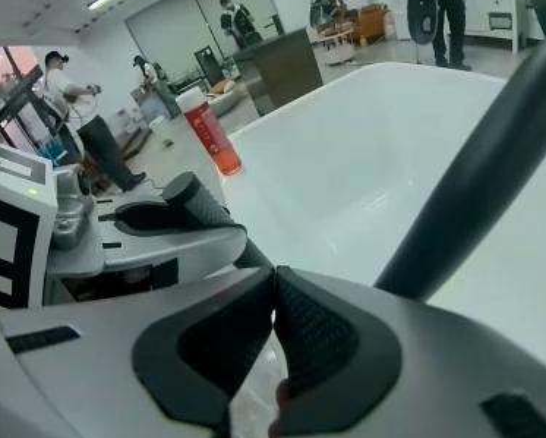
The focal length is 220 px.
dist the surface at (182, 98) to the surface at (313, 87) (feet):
4.7
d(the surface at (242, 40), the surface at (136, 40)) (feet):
9.7
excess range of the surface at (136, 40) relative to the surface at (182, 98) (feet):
9.9
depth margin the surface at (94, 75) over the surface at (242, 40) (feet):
3.1
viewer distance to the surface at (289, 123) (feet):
2.3
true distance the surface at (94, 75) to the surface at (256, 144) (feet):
18.8
